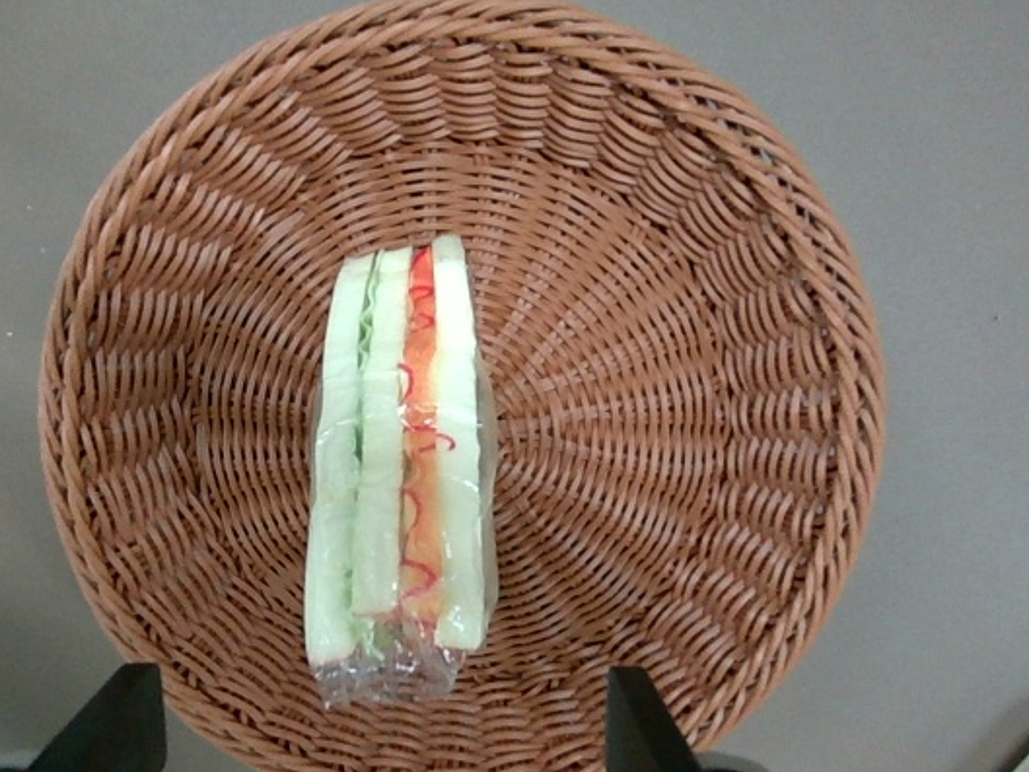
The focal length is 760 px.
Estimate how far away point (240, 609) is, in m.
0.312
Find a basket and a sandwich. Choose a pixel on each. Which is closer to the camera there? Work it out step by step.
Basket: at (677, 350), depth ≈ 29.0 cm
Sandwich: at (397, 465), depth ≈ 21.7 cm
Comparison: 21.7 < 29.0
Closer: sandwich
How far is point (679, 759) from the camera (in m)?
0.114
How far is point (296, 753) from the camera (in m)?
0.290
